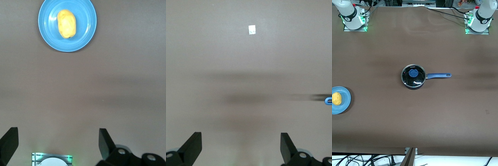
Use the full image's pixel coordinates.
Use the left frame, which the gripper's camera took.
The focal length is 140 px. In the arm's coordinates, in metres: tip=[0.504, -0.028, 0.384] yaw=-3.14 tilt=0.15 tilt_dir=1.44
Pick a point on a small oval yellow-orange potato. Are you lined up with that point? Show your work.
Small oval yellow-orange potato: pixel (66, 23)
Where the gripper would land: (66, 70)
Gap right in the picture ~ 0.000 m
Gap up in the picture ~ 0.162 m
Picture right, in the arm's axes = (cos(yaw), sin(yaw)) = (cos(-3.14), sin(-3.14)) = (-1.000, -0.002)
Picture up, in the arm's axes = (-sin(yaw), cos(yaw)) = (0.002, -1.000)
Move = gap right * picture right + gap up * picture up = 0.000 * (-1.000, -0.002) + 0.162 * (0.002, -1.000) = (0.000, -0.162) m
Target = tip + move = (0.504, -0.028) + (0.000, -0.162) = (0.504, -0.190) m
Length of the move = sqrt(0.000**2 + (-0.162)**2) = 0.162 m
Lined up (within 0.02 m)? 0.162 >= 0.02, so no
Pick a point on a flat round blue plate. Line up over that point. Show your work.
Flat round blue plate: pixel (47, 31)
Where the gripper would land: (66, 70)
Gap right in the picture ~ -0.068 m
Gap up in the picture ~ 0.143 m
Picture right, in the arm's axes = (cos(yaw), sin(yaw)) = (cos(-3.14), sin(-3.14)) = (-1.000, -0.002)
Picture up, in the arm's axes = (-sin(yaw), cos(yaw)) = (0.002, -1.000)
Move = gap right * picture right + gap up * picture up = -0.068 * (-1.000, -0.002) + 0.143 * (0.002, -1.000) = (0.068, -0.143) m
Target = tip + move = (0.504, -0.028) + (0.068, -0.143) = (0.572, -0.171) m
Length of the move = sqrt(0.068**2 + (-0.143)**2) = 0.158 m
Lined up before moving (within 0.02 m)? 0.158 >= 0.02, so no
